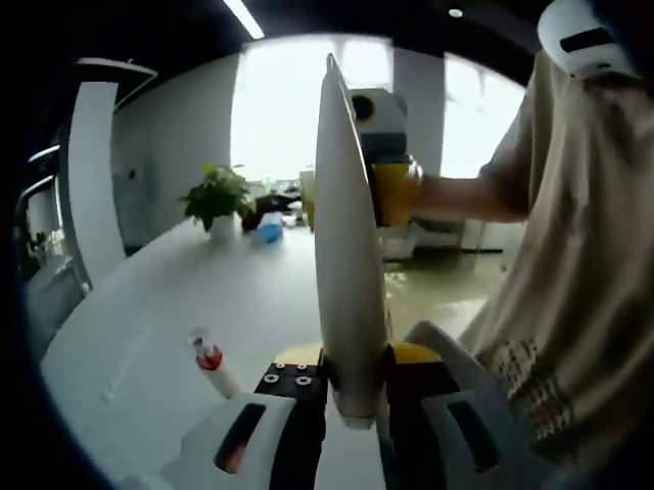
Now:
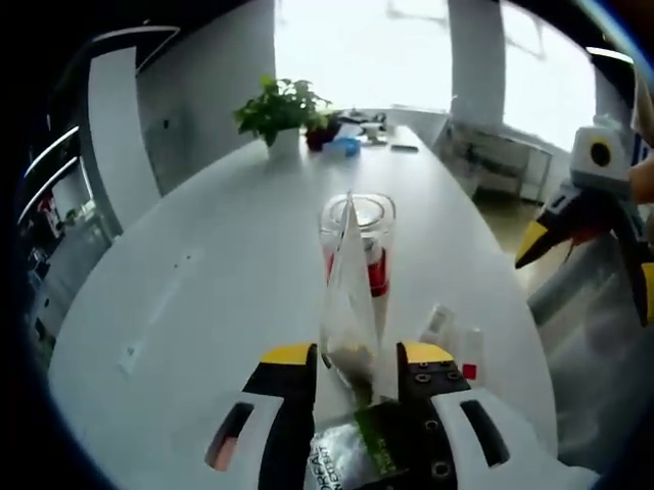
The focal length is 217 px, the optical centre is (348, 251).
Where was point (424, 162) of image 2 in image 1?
hidden
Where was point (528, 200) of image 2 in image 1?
[469, 250]
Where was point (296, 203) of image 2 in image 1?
[218, 292]
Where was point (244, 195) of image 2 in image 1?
[185, 278]
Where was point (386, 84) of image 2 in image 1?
hidden
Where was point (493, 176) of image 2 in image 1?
[431, 234]
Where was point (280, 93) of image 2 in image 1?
[218, 180]
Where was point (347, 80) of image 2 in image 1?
[293, 149]
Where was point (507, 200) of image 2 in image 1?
[446, 253]
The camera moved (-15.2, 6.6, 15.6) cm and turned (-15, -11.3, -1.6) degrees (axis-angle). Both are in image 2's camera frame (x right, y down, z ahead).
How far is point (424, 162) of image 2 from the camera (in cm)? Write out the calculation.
In image 1: hidden, so can't triangulate
Estimated depth ≈ 67.9 cm
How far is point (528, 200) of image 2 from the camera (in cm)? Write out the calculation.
In image 1: (469, 250)
Lens distortion: too large to triangulate
Estimated depth ≈ 190.4 cm
